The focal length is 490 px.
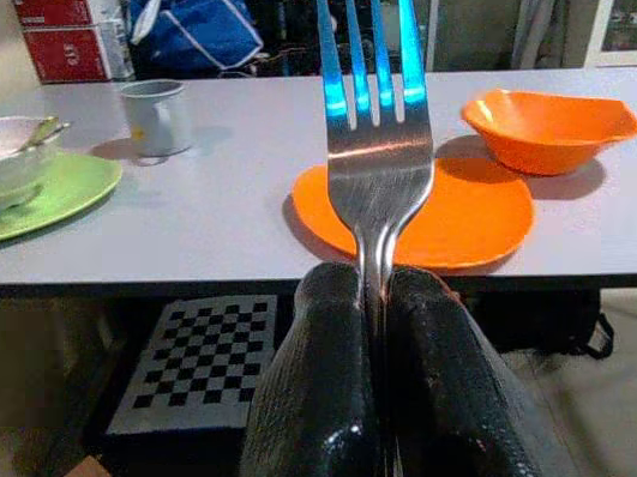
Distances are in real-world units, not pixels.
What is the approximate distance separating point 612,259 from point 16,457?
41.65 inches

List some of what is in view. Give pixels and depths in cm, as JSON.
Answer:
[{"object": "silver metal fork", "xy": [370, 124], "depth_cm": 11.8}]

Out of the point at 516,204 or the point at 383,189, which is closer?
the point at 383,189

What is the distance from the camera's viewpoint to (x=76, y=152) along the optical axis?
634mm

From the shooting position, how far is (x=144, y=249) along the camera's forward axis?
41.8 cm

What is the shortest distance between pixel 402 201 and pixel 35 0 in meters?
1.120

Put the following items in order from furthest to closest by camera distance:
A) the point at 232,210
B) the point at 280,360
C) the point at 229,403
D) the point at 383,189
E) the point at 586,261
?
the point at 229,403, the point at 232,210, the point at 586,261, the point at 383,189, the point at 280,360

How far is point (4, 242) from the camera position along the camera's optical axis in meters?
0.437

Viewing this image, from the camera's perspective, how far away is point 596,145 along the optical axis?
1.426ft

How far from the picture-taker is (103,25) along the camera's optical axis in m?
0.981

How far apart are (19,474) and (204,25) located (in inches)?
37.88

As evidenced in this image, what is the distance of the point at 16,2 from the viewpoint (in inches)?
37.94

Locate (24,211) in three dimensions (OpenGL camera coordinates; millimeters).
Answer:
(-284, 26, -476)

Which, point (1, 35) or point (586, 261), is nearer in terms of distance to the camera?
point (586, 261)

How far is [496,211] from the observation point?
0.424m

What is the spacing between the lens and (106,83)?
0.973 metres

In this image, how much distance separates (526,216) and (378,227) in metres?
0.346

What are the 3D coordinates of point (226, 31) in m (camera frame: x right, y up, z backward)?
(-0.195, 0.437, -1.037)
